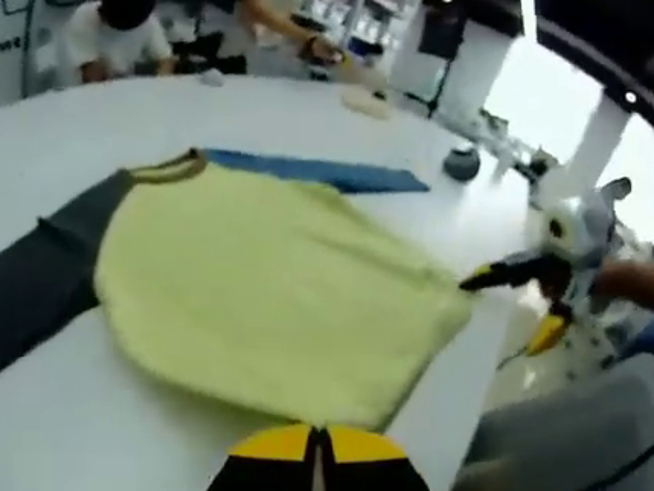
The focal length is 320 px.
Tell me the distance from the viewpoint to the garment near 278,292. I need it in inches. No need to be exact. 11 in
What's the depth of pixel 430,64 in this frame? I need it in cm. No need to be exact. 433 cm
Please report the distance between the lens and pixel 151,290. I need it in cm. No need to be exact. 24 cm
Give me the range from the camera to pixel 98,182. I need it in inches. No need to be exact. 13 in
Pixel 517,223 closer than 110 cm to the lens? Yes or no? yes
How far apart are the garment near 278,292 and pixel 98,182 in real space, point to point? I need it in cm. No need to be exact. 28 cm
